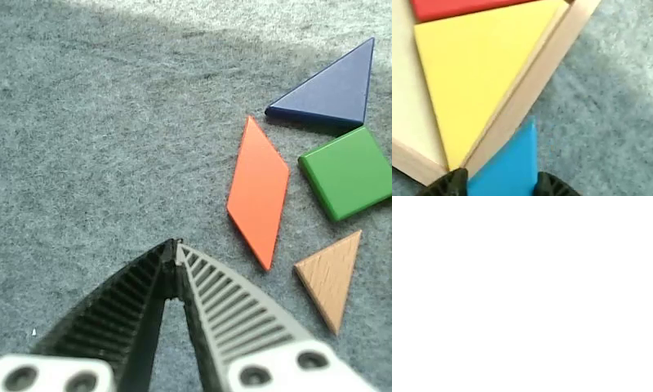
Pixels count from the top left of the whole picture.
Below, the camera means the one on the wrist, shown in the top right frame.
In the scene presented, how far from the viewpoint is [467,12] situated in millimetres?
154

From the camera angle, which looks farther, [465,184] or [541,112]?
[541,112]

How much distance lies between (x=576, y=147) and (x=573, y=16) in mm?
64

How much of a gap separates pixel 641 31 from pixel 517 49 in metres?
0.064

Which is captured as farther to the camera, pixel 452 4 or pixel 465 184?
pixel 452 4

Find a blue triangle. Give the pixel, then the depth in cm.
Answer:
(511, 166), 11.7 cm

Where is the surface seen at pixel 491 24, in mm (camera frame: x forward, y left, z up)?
(156, 14, 32)

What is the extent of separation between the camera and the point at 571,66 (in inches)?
6.81

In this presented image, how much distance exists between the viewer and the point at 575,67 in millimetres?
173

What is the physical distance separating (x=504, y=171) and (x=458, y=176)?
0.016 m

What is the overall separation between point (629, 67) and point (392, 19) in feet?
0.378

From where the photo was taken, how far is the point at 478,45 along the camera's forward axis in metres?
0.155

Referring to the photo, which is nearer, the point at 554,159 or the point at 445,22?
the point at 445,22

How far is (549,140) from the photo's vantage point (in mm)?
174

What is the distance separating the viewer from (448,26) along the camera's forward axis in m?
0.153

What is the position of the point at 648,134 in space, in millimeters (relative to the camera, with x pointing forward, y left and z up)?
(181, -64, -19)

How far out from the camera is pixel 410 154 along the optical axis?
0.514 ft

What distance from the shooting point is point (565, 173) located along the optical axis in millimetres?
177
